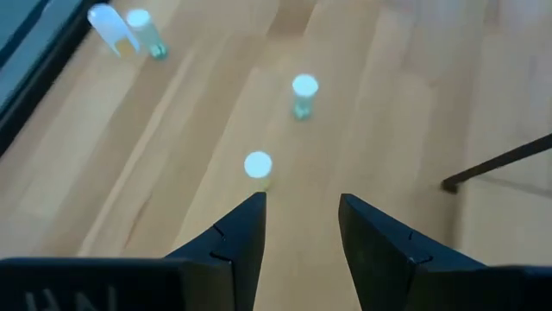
Before the grasp: does the round white cap at 257,164 fit within a 4cm grip aperture? Yes or no? Yes
what is distance of the round white cap at 257,164 to the camera
Measure in cm. 26.5
